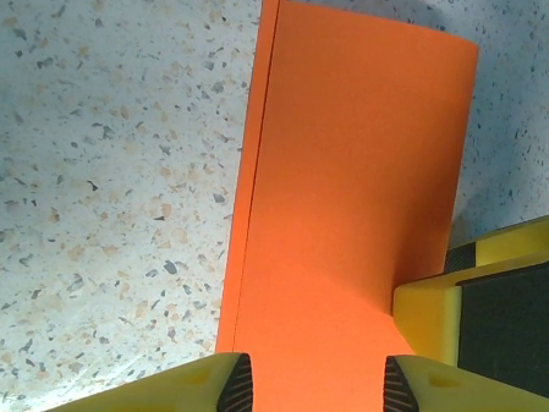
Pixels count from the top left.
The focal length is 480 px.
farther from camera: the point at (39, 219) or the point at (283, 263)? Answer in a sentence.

The point at (283, 263) is the more distant one.

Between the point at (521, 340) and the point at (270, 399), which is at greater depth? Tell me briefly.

The point at (270, 399), by depth.

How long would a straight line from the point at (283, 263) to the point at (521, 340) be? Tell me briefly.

Around 3.1 inches.

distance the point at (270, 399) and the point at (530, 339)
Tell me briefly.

Just about 3.5 inches.

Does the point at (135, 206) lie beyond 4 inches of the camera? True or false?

True

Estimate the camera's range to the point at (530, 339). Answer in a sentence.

The depth is 5.1 inches.

